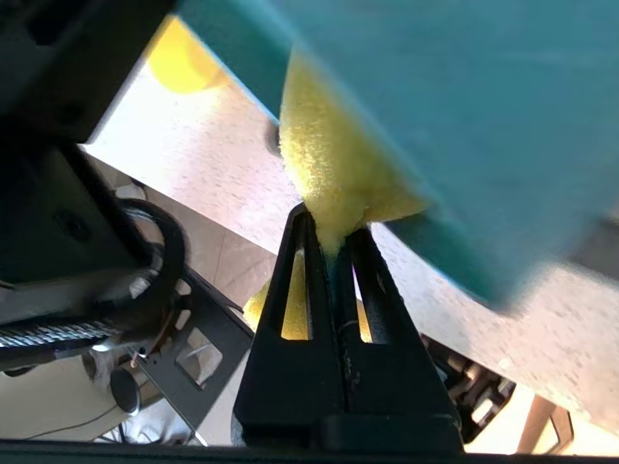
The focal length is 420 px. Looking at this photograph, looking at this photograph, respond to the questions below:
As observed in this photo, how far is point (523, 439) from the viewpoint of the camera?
934mm

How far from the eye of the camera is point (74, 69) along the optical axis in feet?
0.35

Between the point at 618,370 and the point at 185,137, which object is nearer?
the point at 618,370

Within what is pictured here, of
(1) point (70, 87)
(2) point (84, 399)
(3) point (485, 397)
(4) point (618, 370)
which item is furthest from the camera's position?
(2) point (84, 399)

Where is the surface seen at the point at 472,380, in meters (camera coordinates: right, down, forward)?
(0.404, 0.372, 1.054)

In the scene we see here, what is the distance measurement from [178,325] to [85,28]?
48.1cm

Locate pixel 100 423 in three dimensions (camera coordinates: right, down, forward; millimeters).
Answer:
(-903, 828, 1705)

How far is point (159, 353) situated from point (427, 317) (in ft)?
1.20

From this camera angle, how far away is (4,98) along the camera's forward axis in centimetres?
10.1

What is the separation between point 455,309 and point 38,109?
0.32 m

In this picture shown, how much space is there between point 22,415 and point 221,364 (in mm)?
1707

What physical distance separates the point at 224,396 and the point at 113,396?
60.73 inches

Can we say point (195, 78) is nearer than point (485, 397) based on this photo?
Yes

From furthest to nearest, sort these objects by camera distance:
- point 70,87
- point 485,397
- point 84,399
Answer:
1. point 84,399
2. point 485,397
3. point 70,87

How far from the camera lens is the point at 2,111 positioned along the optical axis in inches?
4.04

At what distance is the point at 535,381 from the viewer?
32.7cm

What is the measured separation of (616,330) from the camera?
0.969 ft

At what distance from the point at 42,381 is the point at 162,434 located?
0.63m

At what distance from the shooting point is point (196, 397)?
0.52 meters

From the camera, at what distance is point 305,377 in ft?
0.25

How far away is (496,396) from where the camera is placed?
1030 mm

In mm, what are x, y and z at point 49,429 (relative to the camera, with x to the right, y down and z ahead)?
(-1069, 813, 1607)
